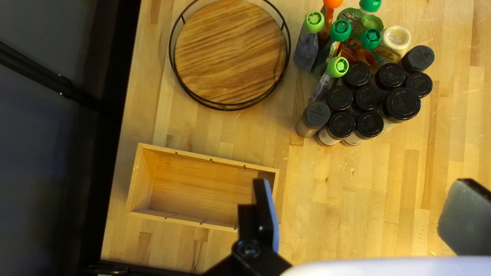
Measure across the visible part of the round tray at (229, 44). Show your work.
Actual size ≈ 24.8 cm
Opposite edges: (169, 55), (289, 55)
Apparent size = 289 - 169 = 120 px
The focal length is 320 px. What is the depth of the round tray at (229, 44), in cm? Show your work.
Depth = focal length * actual size / apparent size = 320 * 24.8 / 120 = 66.1 cm
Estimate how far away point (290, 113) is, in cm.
64.7
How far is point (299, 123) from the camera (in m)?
0.604
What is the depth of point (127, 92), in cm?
67.7
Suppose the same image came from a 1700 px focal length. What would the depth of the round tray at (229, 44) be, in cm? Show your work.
Depth = focal length * actual size / apparent size = 1700 * 24.8 / 120 = 351.3 cm
